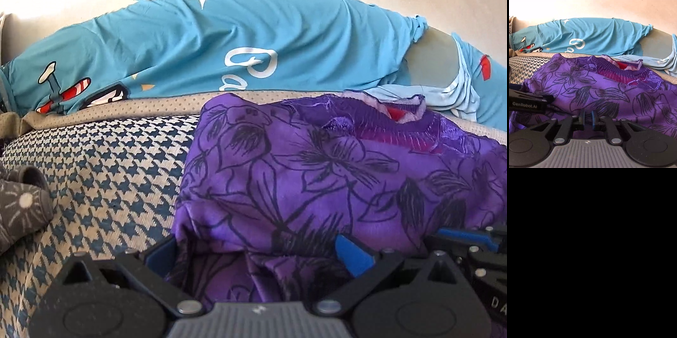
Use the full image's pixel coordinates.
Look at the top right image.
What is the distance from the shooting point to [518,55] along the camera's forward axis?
1.508 ft

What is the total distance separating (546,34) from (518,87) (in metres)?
0.327

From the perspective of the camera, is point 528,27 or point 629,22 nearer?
point 629,22

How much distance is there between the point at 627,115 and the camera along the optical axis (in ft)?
0.493

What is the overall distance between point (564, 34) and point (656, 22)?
40.7cm

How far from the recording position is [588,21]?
32.4 centimetres

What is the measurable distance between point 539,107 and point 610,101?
0.113 m

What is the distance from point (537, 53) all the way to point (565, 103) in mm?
378

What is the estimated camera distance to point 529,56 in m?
0.418

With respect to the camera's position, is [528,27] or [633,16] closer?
[633,16]

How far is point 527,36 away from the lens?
433 mm

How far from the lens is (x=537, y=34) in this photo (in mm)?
392

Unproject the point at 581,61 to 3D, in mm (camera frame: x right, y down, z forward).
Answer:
(-33, -69, 289)

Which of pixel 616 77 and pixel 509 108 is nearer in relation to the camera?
pixel 509 108

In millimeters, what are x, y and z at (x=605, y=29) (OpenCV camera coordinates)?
(49, -199, 311)

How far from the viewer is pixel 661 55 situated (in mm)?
272

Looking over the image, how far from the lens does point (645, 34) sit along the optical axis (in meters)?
0.262
